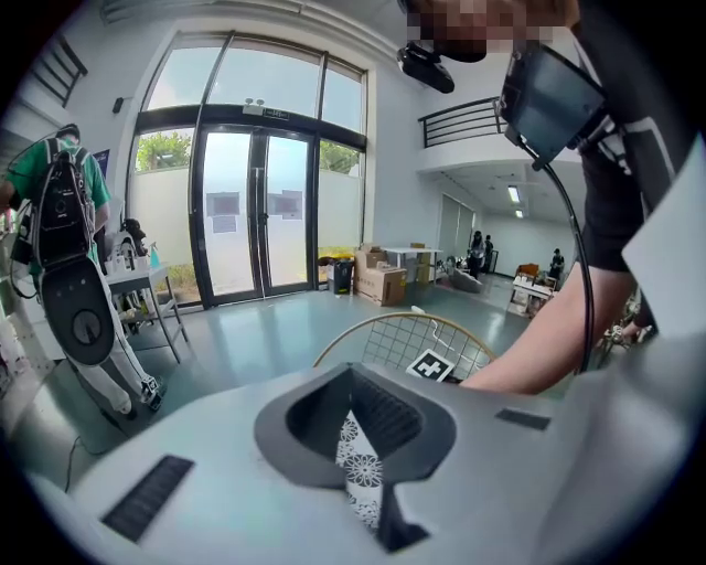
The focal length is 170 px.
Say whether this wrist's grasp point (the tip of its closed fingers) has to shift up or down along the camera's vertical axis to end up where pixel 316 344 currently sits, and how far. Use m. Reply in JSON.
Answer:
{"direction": "down", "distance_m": 0.509}

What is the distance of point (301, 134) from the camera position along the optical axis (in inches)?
74.05

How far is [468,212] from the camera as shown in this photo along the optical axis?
5.18 metres

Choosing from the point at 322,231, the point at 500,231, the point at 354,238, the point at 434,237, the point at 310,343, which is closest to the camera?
the point at 310,343

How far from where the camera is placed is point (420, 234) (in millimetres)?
3518

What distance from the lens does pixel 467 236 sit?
5527mm

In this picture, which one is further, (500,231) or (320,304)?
(500,231)

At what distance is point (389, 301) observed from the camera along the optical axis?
2323mm

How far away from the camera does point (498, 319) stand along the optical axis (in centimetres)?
206.0

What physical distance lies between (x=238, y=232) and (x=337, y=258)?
140.5 cm

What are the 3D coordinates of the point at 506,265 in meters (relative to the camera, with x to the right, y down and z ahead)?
(6.339, -0.711, 5.355)

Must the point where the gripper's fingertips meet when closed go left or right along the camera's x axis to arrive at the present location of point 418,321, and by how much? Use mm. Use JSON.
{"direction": "right", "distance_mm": 800}

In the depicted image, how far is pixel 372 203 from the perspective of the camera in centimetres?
263.5

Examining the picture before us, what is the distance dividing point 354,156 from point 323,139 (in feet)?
2.01

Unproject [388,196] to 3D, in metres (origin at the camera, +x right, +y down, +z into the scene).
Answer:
(0.656, -1.522, 2.728)

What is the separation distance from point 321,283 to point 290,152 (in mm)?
2048

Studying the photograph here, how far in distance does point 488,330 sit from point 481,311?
602 mm

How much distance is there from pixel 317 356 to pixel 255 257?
160.7cm

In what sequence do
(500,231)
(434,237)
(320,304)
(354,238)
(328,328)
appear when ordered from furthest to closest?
(500,231) → (434,237) → (354,238) → (320,304) → (328,328)

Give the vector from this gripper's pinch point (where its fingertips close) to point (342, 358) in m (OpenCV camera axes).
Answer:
(-0.084, 0.571, 1.198)

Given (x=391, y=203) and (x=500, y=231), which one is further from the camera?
(x=500, y=231)

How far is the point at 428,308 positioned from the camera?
2.29 m

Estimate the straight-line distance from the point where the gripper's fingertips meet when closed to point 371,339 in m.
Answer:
1.55

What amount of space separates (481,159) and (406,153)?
1.38 meters

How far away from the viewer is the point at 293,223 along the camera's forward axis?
225.9 centimetres

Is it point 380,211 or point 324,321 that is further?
point 380,211

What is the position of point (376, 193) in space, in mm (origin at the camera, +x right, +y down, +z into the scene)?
(415, -1486, 2569)
